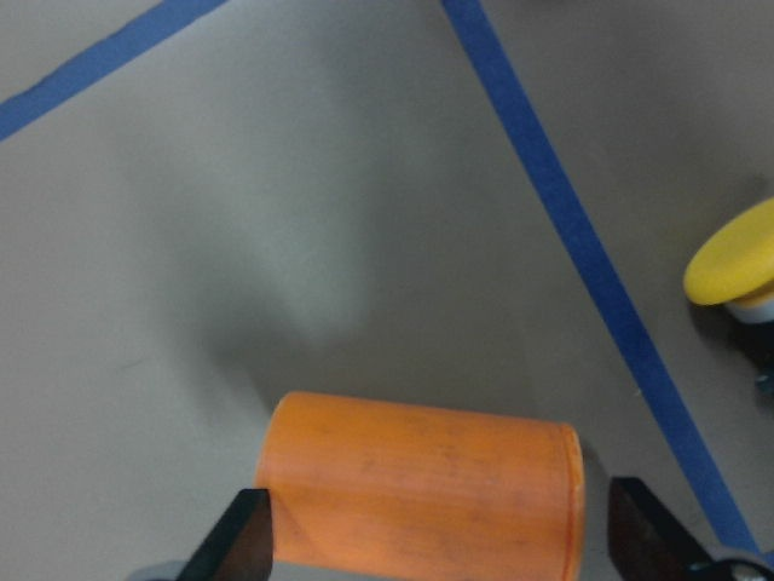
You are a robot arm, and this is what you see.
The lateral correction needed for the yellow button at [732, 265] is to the right.
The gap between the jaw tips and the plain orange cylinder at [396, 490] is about 2.5 centimetres.
